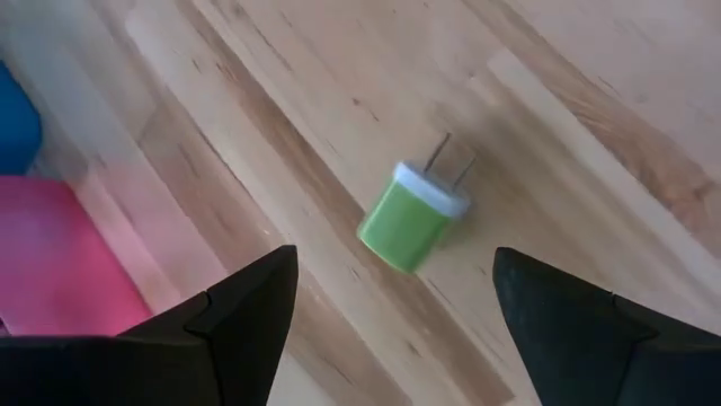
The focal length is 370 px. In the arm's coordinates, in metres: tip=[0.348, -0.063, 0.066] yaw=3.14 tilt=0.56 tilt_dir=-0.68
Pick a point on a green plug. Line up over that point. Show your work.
Green plug: at (414, 218)
Where the gripper would land: (422, 257)
Gap right in the picture ≈ -0.002 m
Gap up in the picture ≈ 0.015 m
Picture right, in the arm's axes = (cos(yaw), sin(yaw)) = (cos(3.14), sin(3.14)) = (-1.000, 0.002)
Picture up, in the arm's axes = (-sin(yaw), cos(yaw)) = (-0.002, -1.000)
Move = gap right × picture right + gap up × picture up = -0.002 × (-1.000, 0.002) + 0.015 × (-0.002, -1.000) = (0.002, -0.015) m
New position = tip + move = (0.348, -0.063) + (0.002, -0.015) = (0.350, -0.078) m
Length of the move = √(0.002² + (-0.015)²) = 0.015 m
Lined up before the move (within 0.02 m)? 0.015 < 0.02, so yes
